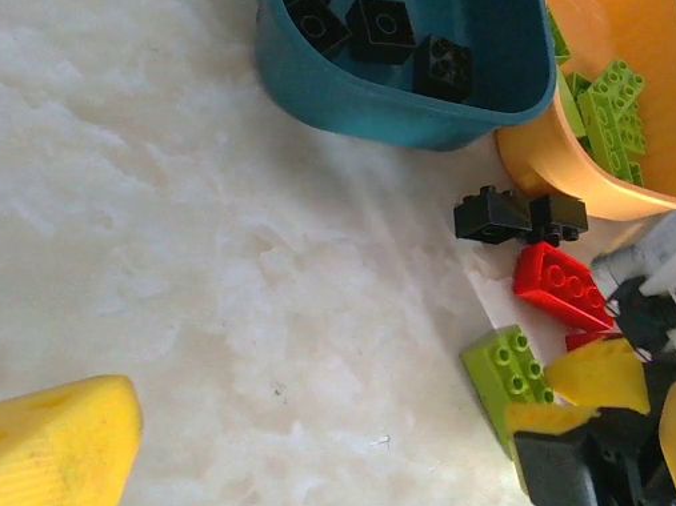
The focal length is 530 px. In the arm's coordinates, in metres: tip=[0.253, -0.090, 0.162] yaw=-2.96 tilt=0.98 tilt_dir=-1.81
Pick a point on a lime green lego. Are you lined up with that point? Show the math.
Lime green lego: at (504, 370)
Spot straight below the gripper: (205, 423)
Error right in the image ≈ 0.140 m
Error up in the image ≈ 0.028 m
Image right, in the arm's axes = (cos(yaw), sin(yaw)) = (cos(-2.96), sin(-2.96)) = (-0.984, -0.181)
Image up, in the arm's axes = (-sin(yaw), cos(yaw)) = (0.181, -0.984)
Move = error right · image right + error up · image up = 0.140 · (-0.984, -0.181) + 0.028 · (0.181, -0.984) = (-0.133, -0.053) m
Goal = tip + move = (0.253, -0.090) + (-0.133, -0.053) = (0.120, -0.143) m
Distance to move = √((-0.133)² + (-0.053)²) = 0.143 m
Lined up (within 0.02 m)? 0.143 ≥ 0.02, so no
